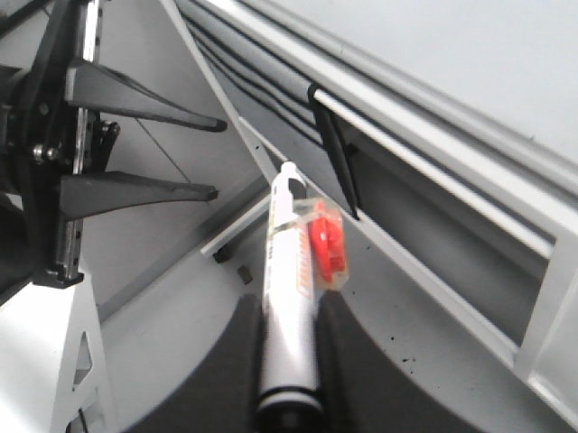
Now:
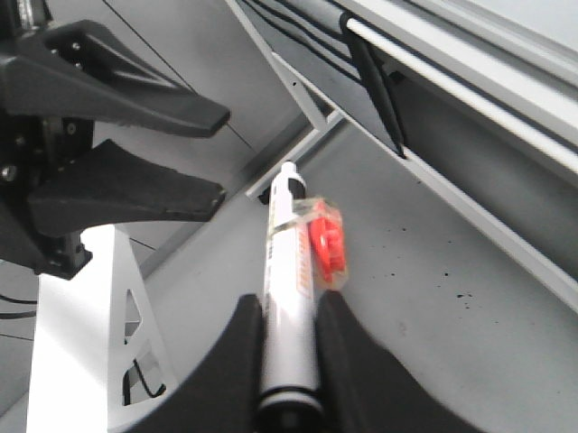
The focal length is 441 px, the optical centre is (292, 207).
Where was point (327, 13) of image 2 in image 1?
[297, 84]
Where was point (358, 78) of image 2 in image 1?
[321, 142]
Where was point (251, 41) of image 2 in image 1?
[219, 106]
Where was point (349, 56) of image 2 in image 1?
[314, 122]
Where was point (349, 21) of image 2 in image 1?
[317, 92]
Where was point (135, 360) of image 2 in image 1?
[80, 409]
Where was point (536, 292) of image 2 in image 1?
[475, 358]
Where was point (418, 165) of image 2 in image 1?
[371, 227]
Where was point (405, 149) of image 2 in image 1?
[359, 211]
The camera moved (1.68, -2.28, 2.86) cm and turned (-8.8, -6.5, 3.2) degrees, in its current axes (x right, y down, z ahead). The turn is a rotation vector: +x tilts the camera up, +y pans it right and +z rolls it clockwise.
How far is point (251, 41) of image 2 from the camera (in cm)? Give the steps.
Same point in image 1: (219, 106)
Lens distortion: small
With the camera's turn undone = (219, 106) rotated by (8.8, 6.5, -3.2) degrees = (260, 36)
Disparity in x = 260 − 251 = 9 px, too small to triangulate
Estimated depth ≈ 97.6 cm
